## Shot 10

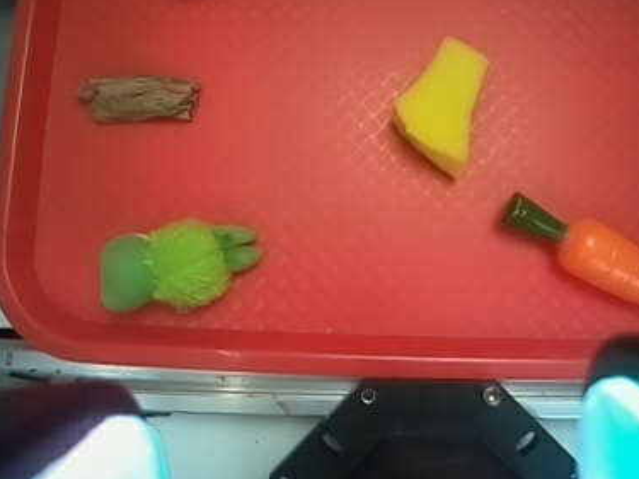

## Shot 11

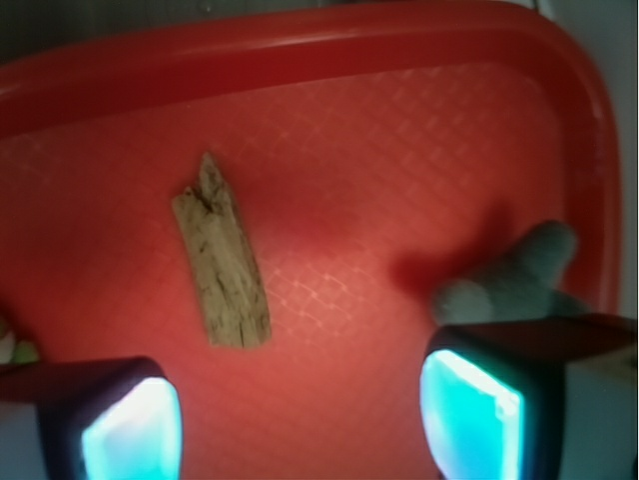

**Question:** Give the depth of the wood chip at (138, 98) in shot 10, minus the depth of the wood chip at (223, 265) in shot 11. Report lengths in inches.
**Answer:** 7.3 inches

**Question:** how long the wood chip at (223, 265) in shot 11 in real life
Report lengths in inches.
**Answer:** 2.3 inches

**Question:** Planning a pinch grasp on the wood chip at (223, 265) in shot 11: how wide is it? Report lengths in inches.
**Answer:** 0.8 inches

